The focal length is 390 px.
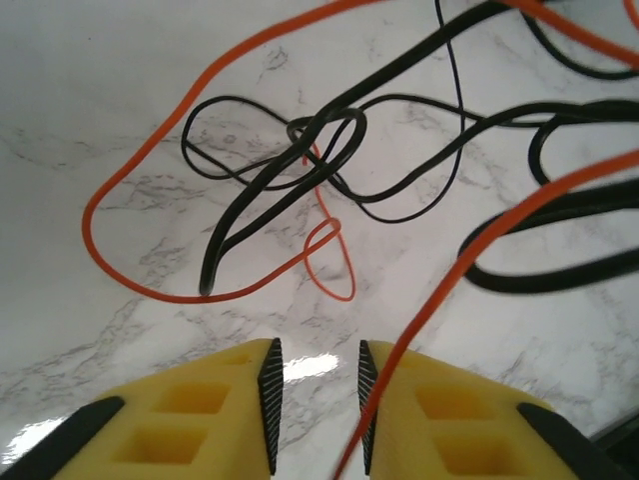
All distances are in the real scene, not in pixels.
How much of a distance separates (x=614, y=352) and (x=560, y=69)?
266 mm

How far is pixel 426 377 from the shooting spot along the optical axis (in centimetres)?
7.1

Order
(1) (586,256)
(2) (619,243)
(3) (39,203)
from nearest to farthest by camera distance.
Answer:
1. (3) (39,203)
2. (1) (586,256)
3. (2) (619,243)

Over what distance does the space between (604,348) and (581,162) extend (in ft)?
0.572

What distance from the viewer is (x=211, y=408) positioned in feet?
0.241

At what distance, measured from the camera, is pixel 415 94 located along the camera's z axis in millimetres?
222

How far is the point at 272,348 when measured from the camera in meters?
0.087

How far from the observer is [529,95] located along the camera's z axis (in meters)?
0.279

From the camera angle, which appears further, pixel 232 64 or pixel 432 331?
pixel 432 331

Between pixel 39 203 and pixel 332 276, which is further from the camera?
pixel 332 276

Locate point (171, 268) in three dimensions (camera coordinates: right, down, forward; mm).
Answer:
(-59, 12, 157)

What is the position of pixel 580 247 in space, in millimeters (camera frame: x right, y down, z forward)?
(223, 7, 326)

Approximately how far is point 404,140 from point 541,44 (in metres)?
0.160

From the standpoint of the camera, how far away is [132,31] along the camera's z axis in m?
0.146

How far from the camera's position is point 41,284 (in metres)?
0.135

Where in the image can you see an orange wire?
(483, 240)

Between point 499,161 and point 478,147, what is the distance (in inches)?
0.93

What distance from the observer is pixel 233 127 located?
0.168 meters
